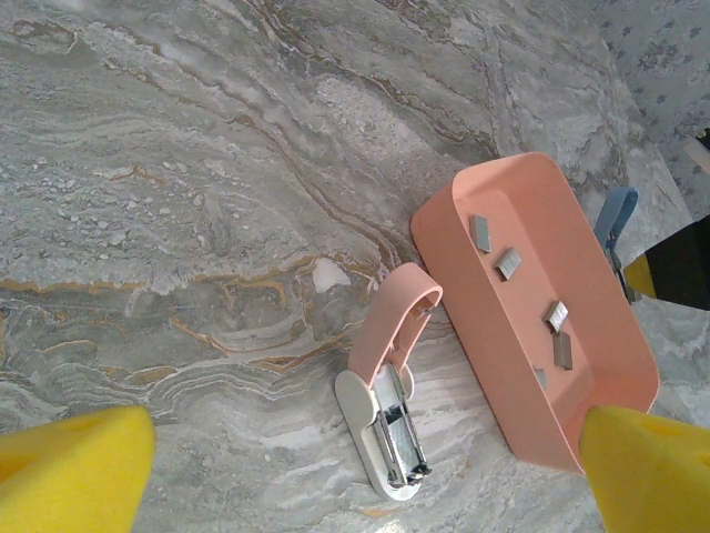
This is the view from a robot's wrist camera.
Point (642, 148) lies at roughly 55.4 cm from the camera.
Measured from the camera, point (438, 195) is 24.0 cm away.
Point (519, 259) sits 30.8 cm from the camera.
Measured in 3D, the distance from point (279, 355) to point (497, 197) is 21.2 cm.
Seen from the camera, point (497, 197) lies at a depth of 32.5 cm.
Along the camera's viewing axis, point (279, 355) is 19.5 cm out.
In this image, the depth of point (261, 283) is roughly 20.1 cm.
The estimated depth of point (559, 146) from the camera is 42.1 cm.
